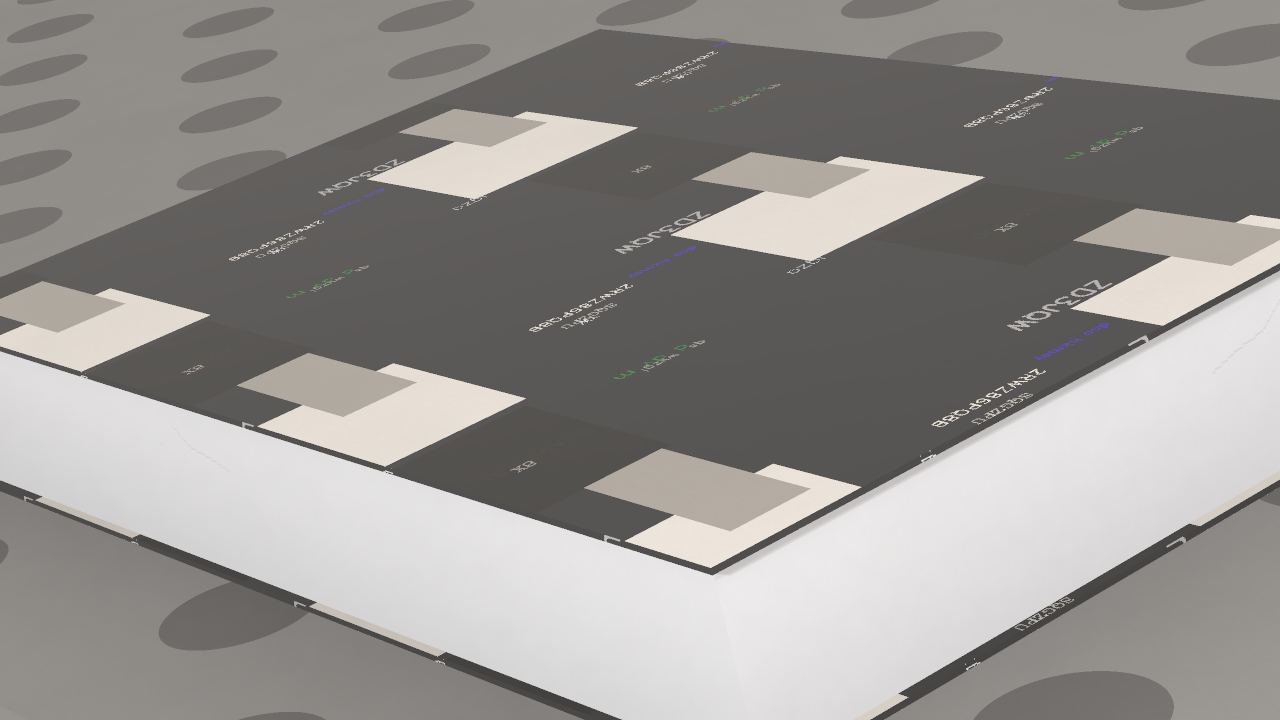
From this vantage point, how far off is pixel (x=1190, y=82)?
approx. 0.626 m
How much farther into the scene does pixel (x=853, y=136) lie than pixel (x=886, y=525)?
approx. 0.133 m
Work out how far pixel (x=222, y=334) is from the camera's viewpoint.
approx. 0.515 m
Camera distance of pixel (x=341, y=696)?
approx. 0.450 m
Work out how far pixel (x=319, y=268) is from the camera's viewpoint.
approx. 0.536 m
